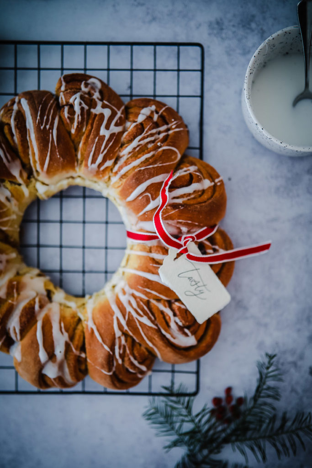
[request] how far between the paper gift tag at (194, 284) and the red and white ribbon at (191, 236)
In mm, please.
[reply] 37 mm
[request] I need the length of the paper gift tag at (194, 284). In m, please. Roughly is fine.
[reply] 0.06 m
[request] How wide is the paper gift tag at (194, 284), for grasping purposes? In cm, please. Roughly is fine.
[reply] 3 cm
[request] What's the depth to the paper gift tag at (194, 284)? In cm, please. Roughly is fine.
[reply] 32 cm
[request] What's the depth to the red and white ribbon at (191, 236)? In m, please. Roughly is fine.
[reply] 0.32 m
